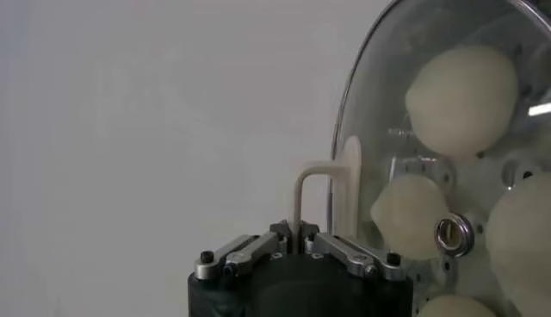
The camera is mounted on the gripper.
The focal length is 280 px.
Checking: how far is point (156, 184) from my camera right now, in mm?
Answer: Point (156, 184) sits about 469 millimetres away.
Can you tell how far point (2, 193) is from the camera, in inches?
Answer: 17.4 inches or so.
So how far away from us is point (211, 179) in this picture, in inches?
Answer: I'd say 19.0 inches.
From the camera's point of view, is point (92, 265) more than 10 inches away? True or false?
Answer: True.
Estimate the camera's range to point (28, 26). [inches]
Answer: Looks like 18.0 inches.
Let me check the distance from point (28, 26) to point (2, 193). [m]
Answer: About 0.272 metres.
